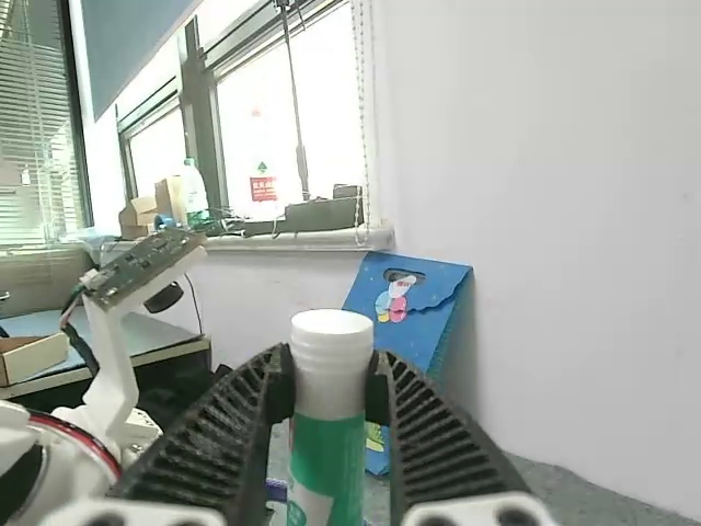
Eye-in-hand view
Q: Estimate the distance from the camera to the surface at <469, 292>.
1) 0.6 metres
2) 0.4 metres
A: 1
Q: What's the z-distance of the surface at <175, 155> from the camera?
1) 5.3 metres
2) 3.3 metres
3) 1.2 metres
4) 2.0 metres
A: 4
Q: What distance separates the surface at <250, 64> from the surface at <127, 231>?
1) 2.0 metres
2) 1.2 metres
3) 0.8 metres
4) 0.5 metres
A: 2
Q: distance from the surface at <615, 19> to the surface at <593, 220>?
1) 0.2 metres
2) 0.3 metres
A: 1
Q: Can you tell if the surface at <615, 19> is closer to the camera than the surface at <250, 64>?
1) Yes
2) No
A: 1
Q: Give me the direct distance from the surface at <175, 155> to the surface at <469, 292>.
1) 0.8 metres
2) 0.4 metres
3) 3.6 metres
4) 1.7 metres
A: 4
Q: How far is the surface at <593, 220> from me, looking through this camera?
1) 0.5 metres
2) 0.8 metres
A: 1
